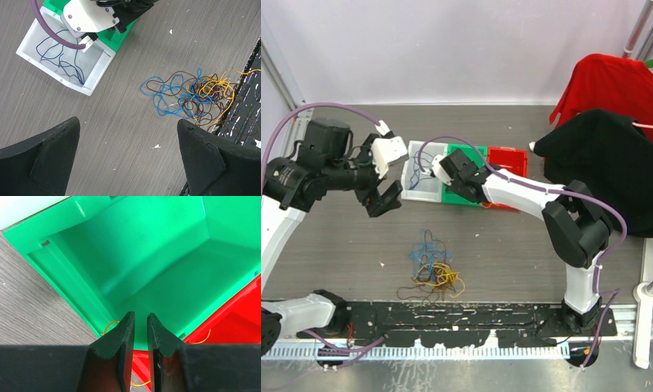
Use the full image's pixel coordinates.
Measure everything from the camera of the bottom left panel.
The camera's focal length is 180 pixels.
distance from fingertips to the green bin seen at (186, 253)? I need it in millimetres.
The gap is 104mm.
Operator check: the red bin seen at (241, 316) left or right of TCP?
Right, I think.
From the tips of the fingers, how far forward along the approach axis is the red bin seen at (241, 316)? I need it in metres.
Looks like 0.061m.
